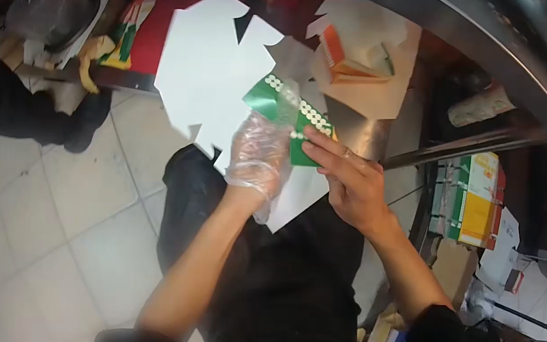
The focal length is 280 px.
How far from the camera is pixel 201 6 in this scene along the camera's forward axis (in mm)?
319

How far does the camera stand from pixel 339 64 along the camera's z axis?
1.957 feet

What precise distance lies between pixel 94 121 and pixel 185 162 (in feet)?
1.92

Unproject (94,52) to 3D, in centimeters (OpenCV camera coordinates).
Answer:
(-54.9, -40.0, 67.8)

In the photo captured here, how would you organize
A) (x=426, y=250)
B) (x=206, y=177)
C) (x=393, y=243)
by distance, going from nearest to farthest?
(x=393, y=243), (x=206, y=177), (x=426, y=250)

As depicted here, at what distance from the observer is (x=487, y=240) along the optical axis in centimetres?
71.2

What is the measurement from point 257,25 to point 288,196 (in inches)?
9.98

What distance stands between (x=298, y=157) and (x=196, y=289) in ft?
0.70

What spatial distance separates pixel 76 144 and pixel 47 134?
0.472 ft

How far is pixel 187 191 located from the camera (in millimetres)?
505

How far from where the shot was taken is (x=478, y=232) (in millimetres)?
705

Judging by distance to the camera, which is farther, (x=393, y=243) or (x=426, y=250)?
(x=426, y=250)

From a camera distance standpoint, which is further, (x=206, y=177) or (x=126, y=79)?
(x=126, y=79)

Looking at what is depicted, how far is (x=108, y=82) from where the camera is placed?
81.2 cm

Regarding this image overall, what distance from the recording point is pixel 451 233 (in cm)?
72.1

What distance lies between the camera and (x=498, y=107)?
606 millimetres

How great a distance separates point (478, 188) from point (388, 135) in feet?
1.28

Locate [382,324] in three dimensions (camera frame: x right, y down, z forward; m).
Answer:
(0.345, 0.461, 0.703)

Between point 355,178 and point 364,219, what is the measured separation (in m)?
0.06

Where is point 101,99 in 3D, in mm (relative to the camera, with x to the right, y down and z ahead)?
(-598, -277, 811)

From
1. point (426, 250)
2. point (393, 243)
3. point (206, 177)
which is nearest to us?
point (393, 243)

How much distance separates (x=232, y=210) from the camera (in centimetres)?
33.7
